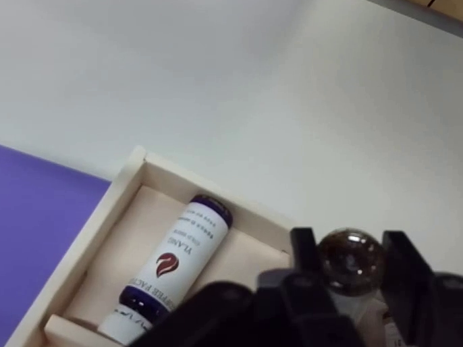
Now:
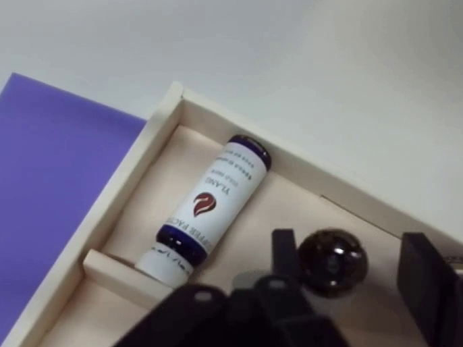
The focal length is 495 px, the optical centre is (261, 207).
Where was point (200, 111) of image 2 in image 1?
[161, 173]
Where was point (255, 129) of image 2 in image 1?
[215, 189]
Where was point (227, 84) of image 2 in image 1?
[189, 144]
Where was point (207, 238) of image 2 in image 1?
[170, 298]
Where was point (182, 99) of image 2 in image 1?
[144, 162]
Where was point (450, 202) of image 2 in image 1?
hidden
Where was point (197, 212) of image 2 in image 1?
[159, 273]
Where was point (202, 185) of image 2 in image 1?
[165, 245]
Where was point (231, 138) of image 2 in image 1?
[192, 198]
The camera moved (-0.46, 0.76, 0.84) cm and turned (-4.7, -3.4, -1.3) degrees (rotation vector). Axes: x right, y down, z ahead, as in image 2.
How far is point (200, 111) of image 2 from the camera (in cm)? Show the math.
In image 1: (161, 173)
Lens distortion: small
With the camera's turn undone = (161, 173) rotated by (4.7, 3.4, 1.3) degrees = (192, 130)
Disparity in y = 130 - 111 = 19 px
Pixels from centre = 130 - 207 = -77 px
Depth = (focal length × move down - pixels from centre × move ahead) / disparity = (495 × 0.76 - (-77) × 0.84) / 19 = (376.2 - (-64.68)) / 19 = 440.88 / 19 = 23.2 cm
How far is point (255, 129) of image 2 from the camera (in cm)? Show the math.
In image 1: (215, 189)
Lens distortion: small
With the camera's turn undone = (215, 189) rotated by (4.7, 3.4, 1.3) degrees = (245, 148)
Disparity in y = 148 - 129 = 19 px
Pixels from centre = 148 - 207 = -59 px
Depth = (focal length × move down - pixels from centre × move ahead) / disparity = (495 × 0.76 - (-59) × 0.84) / 19 = (376.2 - (-49.56)) / 19 = 425.76 / 19 = 22.4 cm
